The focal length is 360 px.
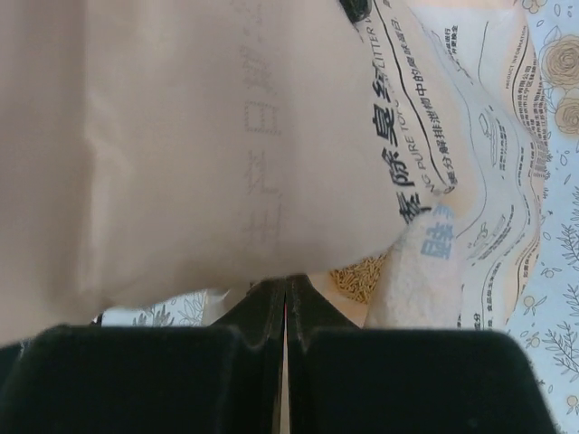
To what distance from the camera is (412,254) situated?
0.105 m

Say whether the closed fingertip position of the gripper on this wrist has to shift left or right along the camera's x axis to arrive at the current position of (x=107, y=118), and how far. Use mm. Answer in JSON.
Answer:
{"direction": "left", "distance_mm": 24}

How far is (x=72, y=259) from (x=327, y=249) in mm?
46

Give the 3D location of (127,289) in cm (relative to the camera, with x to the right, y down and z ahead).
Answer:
(-2.4, 1.0, 5.3)

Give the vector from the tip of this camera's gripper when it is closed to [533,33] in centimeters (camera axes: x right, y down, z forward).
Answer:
(18.7, -16.2, 11.9)

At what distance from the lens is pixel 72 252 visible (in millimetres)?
47

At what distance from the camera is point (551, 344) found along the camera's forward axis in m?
0.281

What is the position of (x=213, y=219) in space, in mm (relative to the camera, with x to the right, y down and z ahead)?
(-13, 0, 59)

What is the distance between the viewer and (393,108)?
0.101 m

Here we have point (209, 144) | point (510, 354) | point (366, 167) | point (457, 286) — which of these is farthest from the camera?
point (457, 286)

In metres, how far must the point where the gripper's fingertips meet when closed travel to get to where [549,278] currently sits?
0.245

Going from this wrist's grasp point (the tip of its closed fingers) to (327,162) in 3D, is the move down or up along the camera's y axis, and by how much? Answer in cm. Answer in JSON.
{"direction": "up", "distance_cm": 3.1}

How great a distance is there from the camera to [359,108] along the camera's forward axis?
8.9cm

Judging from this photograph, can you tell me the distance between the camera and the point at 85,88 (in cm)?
4.7

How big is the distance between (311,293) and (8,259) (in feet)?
0.243

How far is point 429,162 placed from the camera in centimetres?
10.6

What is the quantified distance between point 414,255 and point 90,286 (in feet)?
0.282

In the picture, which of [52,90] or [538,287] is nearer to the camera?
[52,90]

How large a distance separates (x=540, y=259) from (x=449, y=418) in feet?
1.016

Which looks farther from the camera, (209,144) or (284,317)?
(284,317)

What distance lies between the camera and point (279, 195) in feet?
0.219

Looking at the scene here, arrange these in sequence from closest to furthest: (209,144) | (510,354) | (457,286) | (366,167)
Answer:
(510,354), (209,144), (366,167), (457,286)

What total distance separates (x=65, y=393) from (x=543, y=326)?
34.1 centimetres

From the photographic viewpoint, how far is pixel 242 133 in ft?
0.204

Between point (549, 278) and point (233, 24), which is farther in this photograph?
point (549, 278)

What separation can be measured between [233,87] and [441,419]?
0.056 metres

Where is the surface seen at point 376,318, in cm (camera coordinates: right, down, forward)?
(2.5, 2.9, 10.4)
